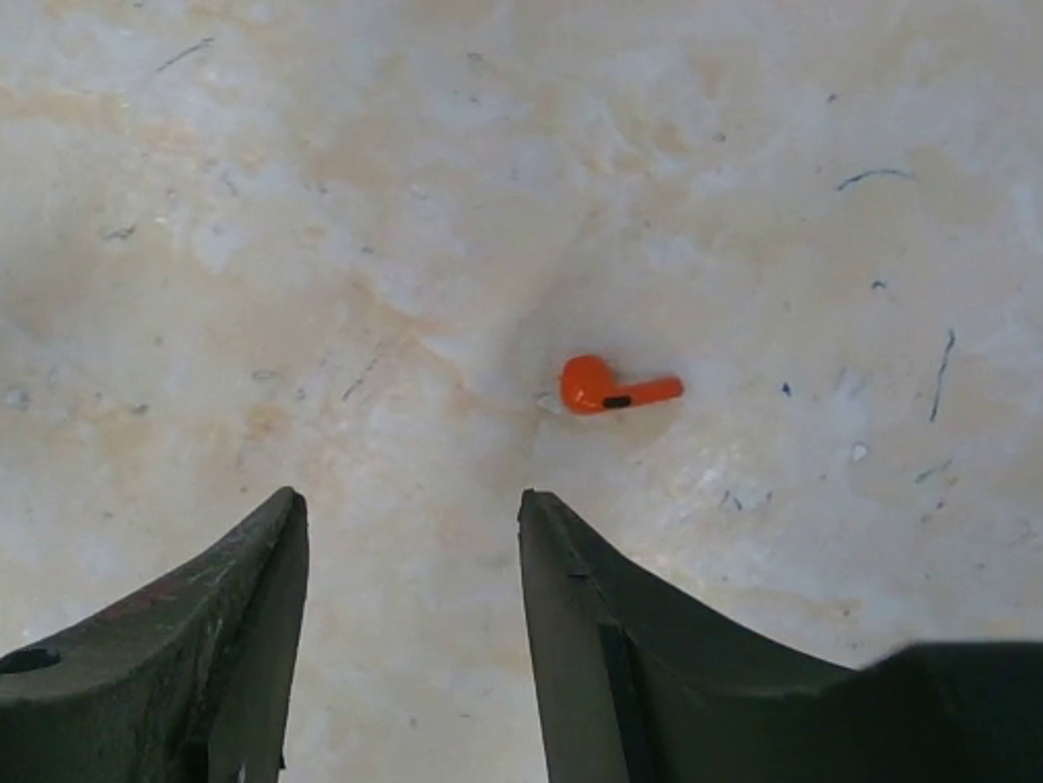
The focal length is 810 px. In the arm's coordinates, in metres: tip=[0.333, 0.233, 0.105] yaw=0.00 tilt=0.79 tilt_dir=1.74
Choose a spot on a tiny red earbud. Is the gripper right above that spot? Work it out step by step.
Tiny red earbud: at (588, 386)
Spot straight below the gripper: (473, 434)
Gap right in the image ~ 0.032 m
Gap up in the image ~ 0.015 m
Image right, in the arm's axes = (cos(yaw), sin(yaw)) = (cos(0.00), sin(0.00)) = (1.000, 0.000)
Image up, in the arm's axes = (-sin(yaw), cos(yaw)) = (0.000, 1.000)
Move = gap right * image right + gap up * image up = 0.032 * (1.000, 0.000) + 0.015 * (0.000, 1.000) = (0.032, 0.015) m
Goal = tip + move = (0.333, 0.233) + (0.032, 0.015) = (0.365, 0.248) m
Length of the move = sqrt(0.032**2 + 0.015**2) = 0.035 m
Lined up (within 0.02 m)? 0.035 >= 0.02, so no
